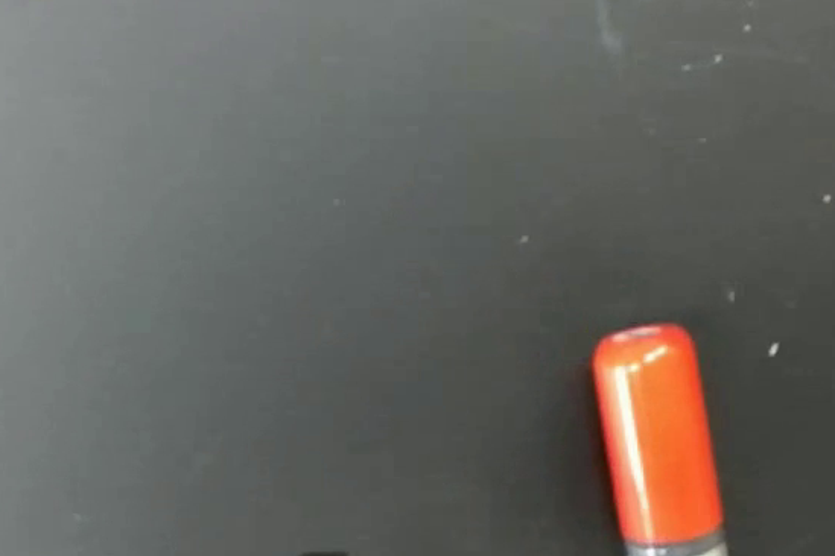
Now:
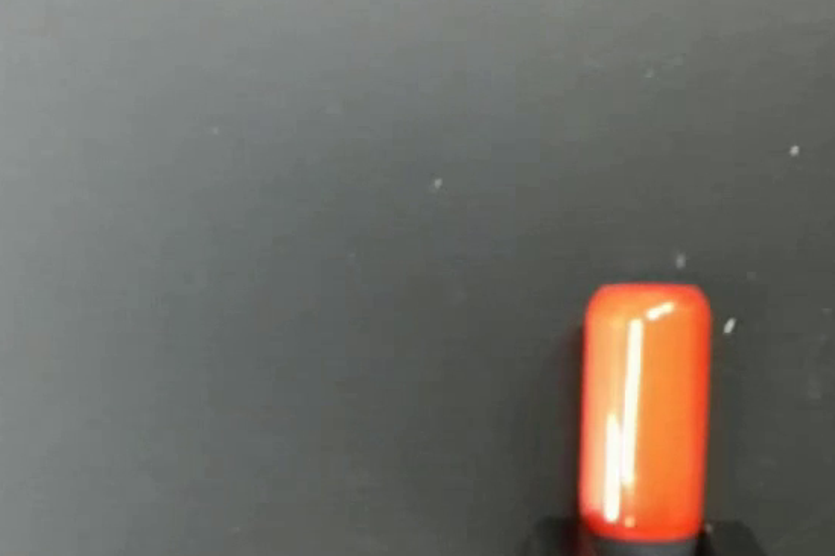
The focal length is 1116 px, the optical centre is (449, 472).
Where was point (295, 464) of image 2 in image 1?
[406, 476]
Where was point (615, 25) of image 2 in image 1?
[672, 96]
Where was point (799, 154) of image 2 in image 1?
[829, 199]
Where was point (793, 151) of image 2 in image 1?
[824, 197]
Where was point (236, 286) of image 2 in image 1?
[355, 329]
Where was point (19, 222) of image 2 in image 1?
[172, 282]
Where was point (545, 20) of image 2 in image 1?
[612, 95]
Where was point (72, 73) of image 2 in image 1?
[215, 155]
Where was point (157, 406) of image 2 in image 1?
[289, 432]
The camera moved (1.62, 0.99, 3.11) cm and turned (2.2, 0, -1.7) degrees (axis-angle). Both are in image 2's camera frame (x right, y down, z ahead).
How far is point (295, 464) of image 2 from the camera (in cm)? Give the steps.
In image 1: (406, 476)
Lens distortion: small
Without the rotation = (406, 476) rotated by (-2.2, 0, 1.7) degrees = (405, 518)
Parallax in x = 405 - 295 = 110 px
Pixels from centre = 405 - 449 = -44 px
Depth = (focal length * move right - pixels from centre * move ahead) / parallax = (1116 * 1.62 - (-44) * 3.11) / 110 = (1807.92 - (-136.84)) / 110 = 1944.76 / 110 = 17.7 cm
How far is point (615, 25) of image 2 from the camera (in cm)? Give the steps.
In image 1: (672, 96)
Lens distortion: small
Without the rotation = (672, 96) rotated by (-2.2, 0, 1.7) degrees = (680, 150)
Parallax in y = 150 - 25 = 125 px
Pixels from centre = 150 - 472 = -322 px
Depth = (focal length * move down - pixels from centre * move ahead) / parallax = (1116 * 0.99 - (-322) * 3.11) / 125 = (1104.84 - (-1001.42)) / 125 = 2106.26 / 125 = 16.9 cm
